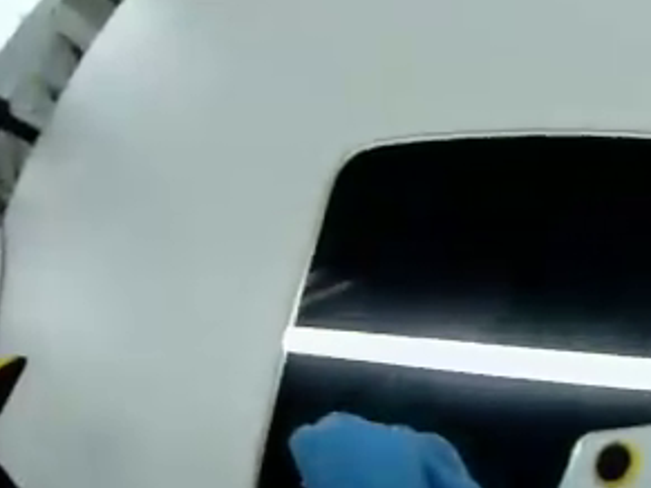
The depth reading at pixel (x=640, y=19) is 15.6cm.
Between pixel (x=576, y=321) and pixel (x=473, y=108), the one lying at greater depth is pixel (x=473, y=108).
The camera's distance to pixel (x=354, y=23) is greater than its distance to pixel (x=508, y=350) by 12.8cm.
